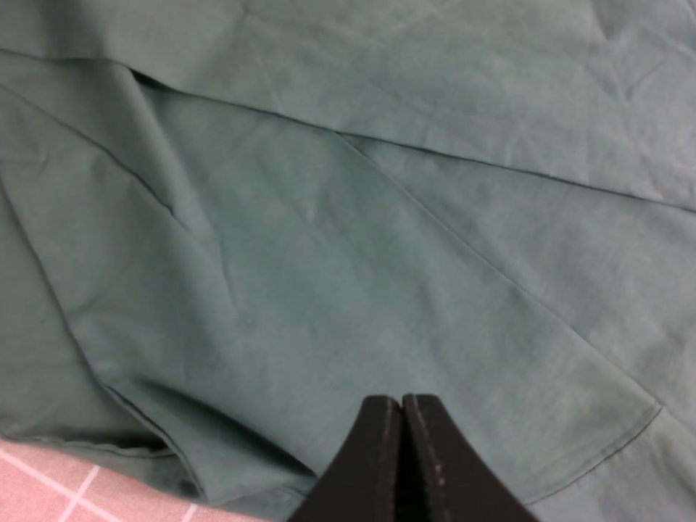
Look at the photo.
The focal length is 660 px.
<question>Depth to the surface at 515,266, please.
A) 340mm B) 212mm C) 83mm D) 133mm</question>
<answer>A) 340mm</answer>
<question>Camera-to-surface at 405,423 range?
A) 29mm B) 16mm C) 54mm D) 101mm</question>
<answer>D) 101mm</answer>
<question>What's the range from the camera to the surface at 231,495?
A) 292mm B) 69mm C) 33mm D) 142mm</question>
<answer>A) 292mm</answer>
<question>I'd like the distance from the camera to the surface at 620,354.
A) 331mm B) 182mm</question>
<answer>A) 331mm</answer>
